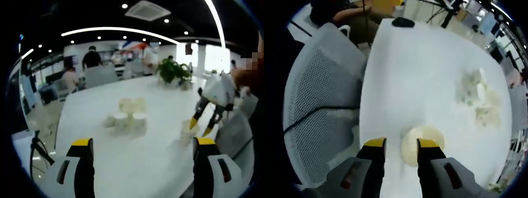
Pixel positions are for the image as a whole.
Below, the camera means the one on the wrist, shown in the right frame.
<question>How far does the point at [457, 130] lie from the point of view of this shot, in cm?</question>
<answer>20.0 centimeters, roughly.</answer>
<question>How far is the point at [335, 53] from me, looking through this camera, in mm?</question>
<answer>Close to 128 millimeters.</answer>
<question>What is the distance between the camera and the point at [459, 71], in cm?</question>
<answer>I'd say 24.7 centimeters.</answer>
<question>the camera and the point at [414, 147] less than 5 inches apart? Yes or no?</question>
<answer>No.</answer>
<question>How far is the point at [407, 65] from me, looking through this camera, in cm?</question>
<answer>Roughly 22.8 centimeters from the viewpoint.</answer>
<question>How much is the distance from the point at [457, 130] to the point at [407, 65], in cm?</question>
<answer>Somewhere around 23.4 centimeters.</answer>
